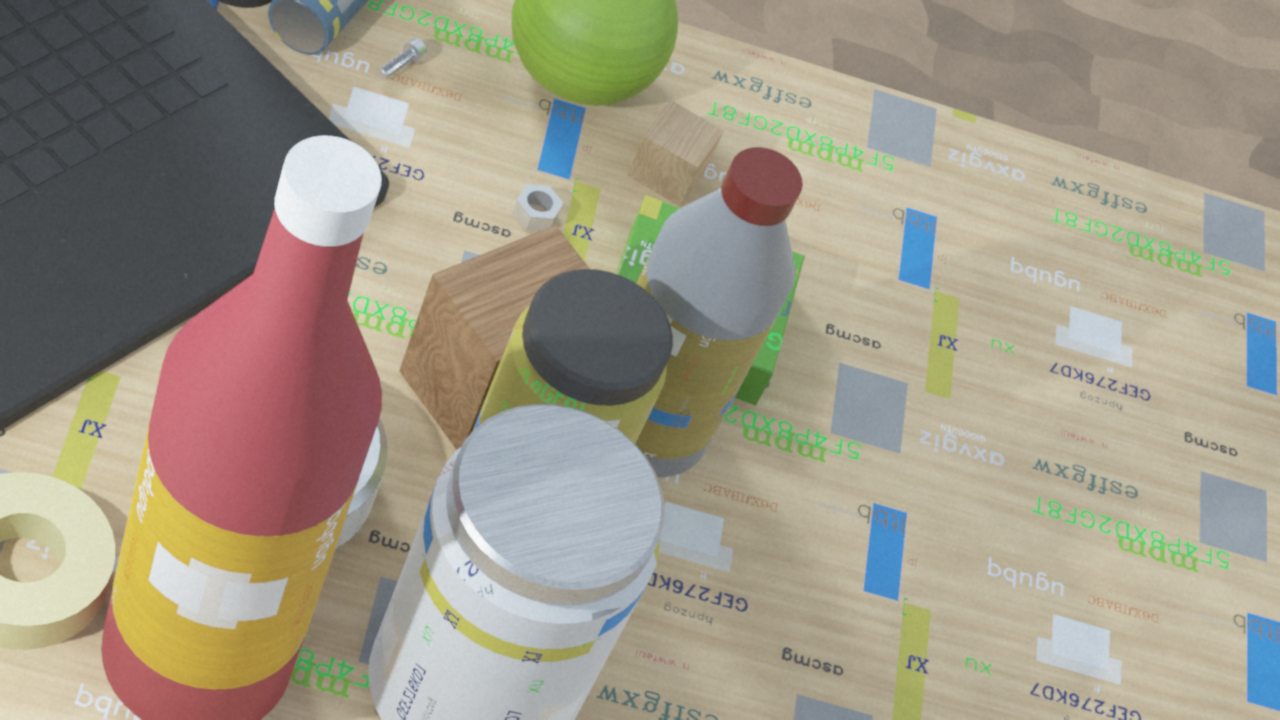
More than 0.7 m between the camera and the spot at pixel (660, 453)?
Yes
How far into the scene is the bottle at (250, 462), counting from the camera?
Roughly 0.847 m
camera to the jar at (520, 571) distance pls
Roughly 0.902 m
In this picture, how far from the camera is the bolt at (409, 54)?
Roughly 1.226 m
What depth would a depth sensor at the camera report for the spot at pixel (483, 374)?
Roughly 1.066 m
